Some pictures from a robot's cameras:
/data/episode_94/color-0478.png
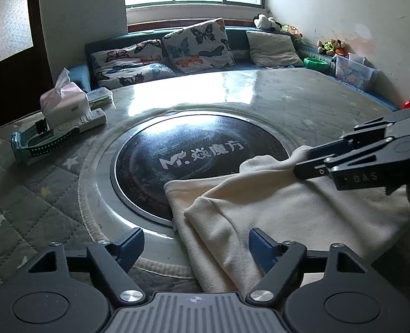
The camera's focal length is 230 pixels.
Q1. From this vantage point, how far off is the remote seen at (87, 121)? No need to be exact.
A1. approx. 330 mm

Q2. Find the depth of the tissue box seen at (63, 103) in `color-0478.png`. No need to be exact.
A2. approx. 324 mm

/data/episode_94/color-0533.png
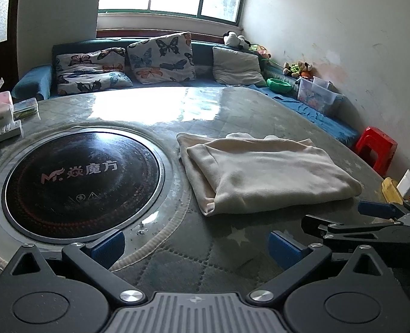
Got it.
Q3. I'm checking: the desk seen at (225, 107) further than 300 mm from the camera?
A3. yes

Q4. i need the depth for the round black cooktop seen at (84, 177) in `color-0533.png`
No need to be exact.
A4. approx. 259 mm

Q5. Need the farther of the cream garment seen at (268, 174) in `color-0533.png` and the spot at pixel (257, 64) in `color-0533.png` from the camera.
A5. the spot at pixel (257, 64) in `color-0533.png`

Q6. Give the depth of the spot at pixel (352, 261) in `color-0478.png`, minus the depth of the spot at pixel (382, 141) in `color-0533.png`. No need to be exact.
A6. -1270 mm

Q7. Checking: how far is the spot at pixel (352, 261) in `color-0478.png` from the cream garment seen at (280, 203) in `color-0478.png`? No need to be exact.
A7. approx. 118 mm

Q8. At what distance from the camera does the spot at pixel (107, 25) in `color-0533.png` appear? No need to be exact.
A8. approx. 1974 mm

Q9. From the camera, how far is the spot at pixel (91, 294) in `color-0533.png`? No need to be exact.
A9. approx. 54 mm

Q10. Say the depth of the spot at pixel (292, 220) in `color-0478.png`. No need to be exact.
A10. approx. 174 mm

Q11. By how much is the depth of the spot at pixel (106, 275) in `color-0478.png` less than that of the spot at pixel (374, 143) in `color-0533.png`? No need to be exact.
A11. 1349 mm

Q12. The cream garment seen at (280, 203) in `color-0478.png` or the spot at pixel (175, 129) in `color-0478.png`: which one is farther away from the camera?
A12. the spot at pixel (175, 129) in `color-0478.png`

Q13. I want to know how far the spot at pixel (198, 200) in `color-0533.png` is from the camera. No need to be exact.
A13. approx. 253 mm

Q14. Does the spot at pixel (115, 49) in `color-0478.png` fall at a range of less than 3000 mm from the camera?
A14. yes

